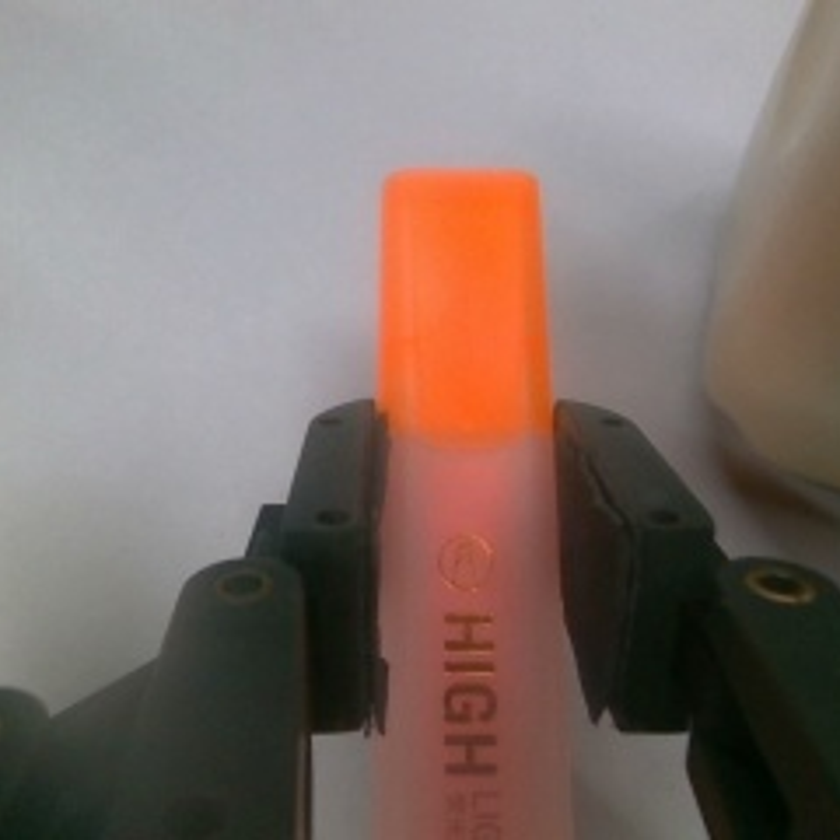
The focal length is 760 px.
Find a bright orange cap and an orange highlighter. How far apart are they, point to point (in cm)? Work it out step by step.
Bright orange cap: at (463, 330), depth ≈ 8.5 cm
Orange highlighter: at (474, 729), depth ≈ 7.4 cm
Difference in the image plane ≈ 4.0 cm
Depth difference = 8.5 − 7.4 = 1.1 cm
Straight-line distance = √(difference in the image plane² + depth difference²) = √(4.0² + 1.1²) = 4.1 cm
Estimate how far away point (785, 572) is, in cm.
6.8
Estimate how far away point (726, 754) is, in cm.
6.3
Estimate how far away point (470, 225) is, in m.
0.088
